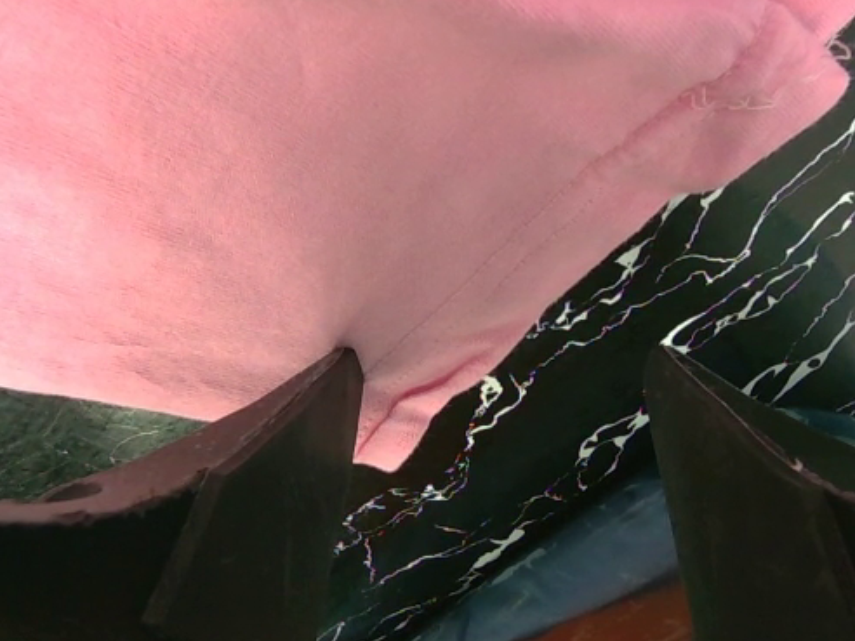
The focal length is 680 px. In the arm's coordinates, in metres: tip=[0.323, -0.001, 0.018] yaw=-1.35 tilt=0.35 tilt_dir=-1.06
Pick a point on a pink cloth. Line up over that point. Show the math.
Pink cloth: pixel (285, 105)
Spot straight below the gripper: (487, 340)
Gap right in the image: about -0.030 m
Gap up in the image: about 0.065 m
Image right, in the arm's axes = (cos(yaw), sin(yaw)) = (cos(-1.35), sin(-1.35)) = (0.219, -0.976)
Image up, in the arm's axes = (-sin(yaw), cos(yaw)) = (0.976, 0.219)
Move = gap right * image right + gap up * image up = -0.030 * (0.219, -0.976) + 0.065 * (0.976, 0.219) = (0.057, 0.044) m
Goal = tip + move = (0.323, -0.001) + (0.057, 0.044) = (0.380, 0.043) m
Length of the move = sqrt(0.057^2 + 0.044^2) = 0.072 m
Lined up before the move (within 0.02 m)? 0.072 >= 0.02, so no
